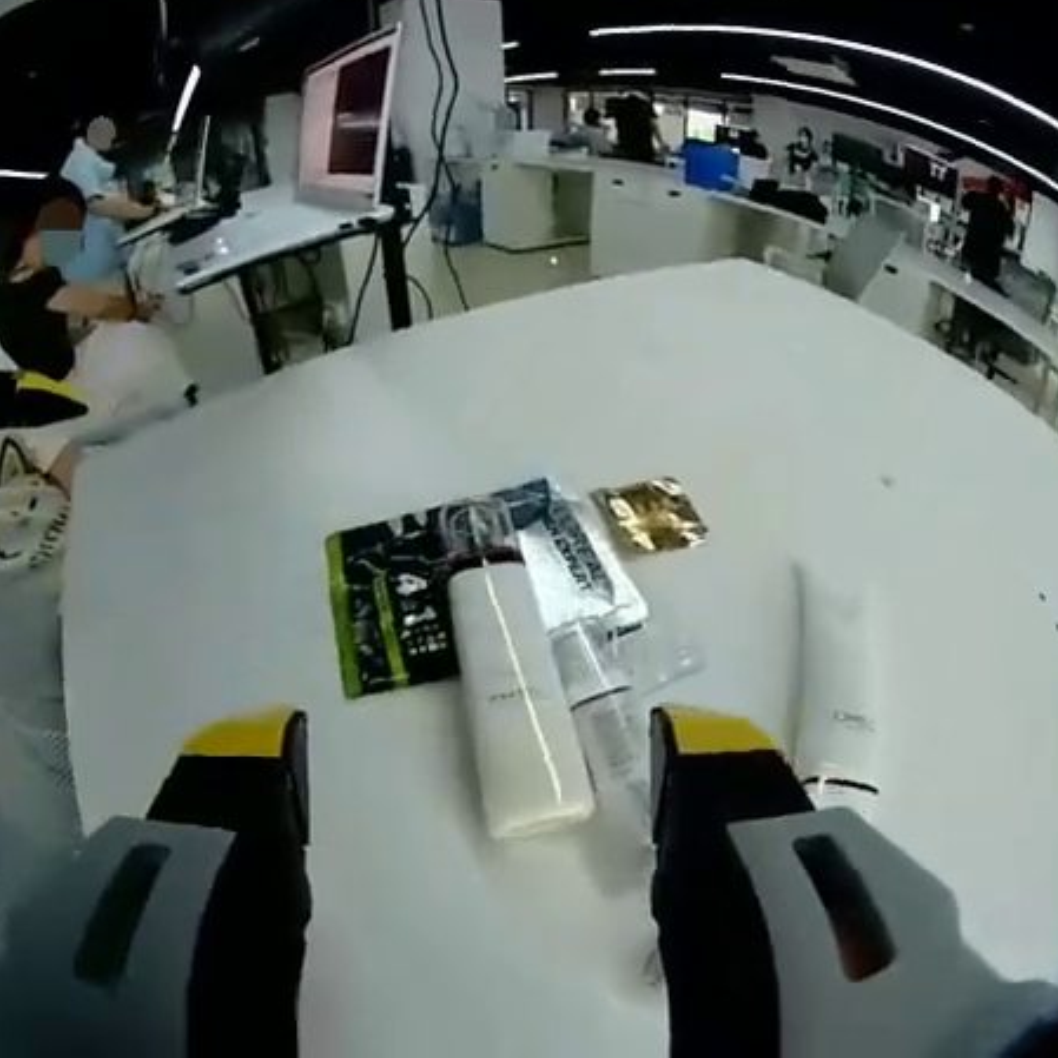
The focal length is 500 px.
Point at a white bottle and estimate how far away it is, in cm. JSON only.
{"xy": [536, 781], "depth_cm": 15.5}
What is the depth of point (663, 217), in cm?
217.8
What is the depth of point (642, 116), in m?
3.105
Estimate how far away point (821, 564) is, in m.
0.265
